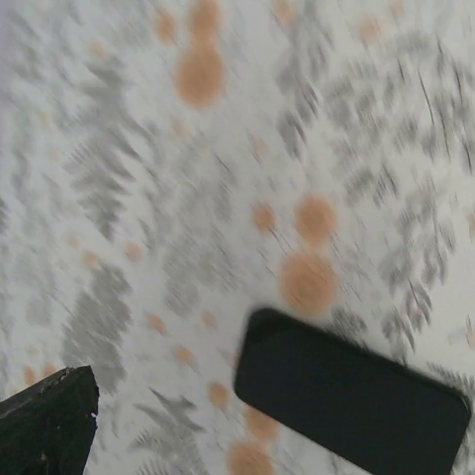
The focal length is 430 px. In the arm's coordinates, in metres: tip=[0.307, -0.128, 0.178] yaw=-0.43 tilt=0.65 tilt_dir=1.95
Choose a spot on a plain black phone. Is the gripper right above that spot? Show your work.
Plain black phone: pixel (381, 415)
Where the gripper would land: (442, 294)
Gap right in the picture ≈ -0.034 m
Gap up in the picture ≈ -0.073 m
Picture right, in the arm's axes = (cos(yaw), sin(yaw)) = (cos(-0.43), sin(-0.43)) = (0.909, -0.417)
Picture up, in the arm's axes = (-sin(yaw), cos(yaw)) = (0.417, 0.909)
Move = gap right × picture right + gap up × picture up = -0.034 × (0.909, -0.417) + (-0.073) × (0.417, 0.909) = (-0.061, -0.052) m
Goal = tip + move = (0.307, -0.128) + (-0.061, -0.052) = (0.246, -0.180) m
Length of the move = √((-0.061)² + (-0.052)²) = 0.080 m
Lined up (within 0.02 m)? 0.080 ≥ 0.02, so no
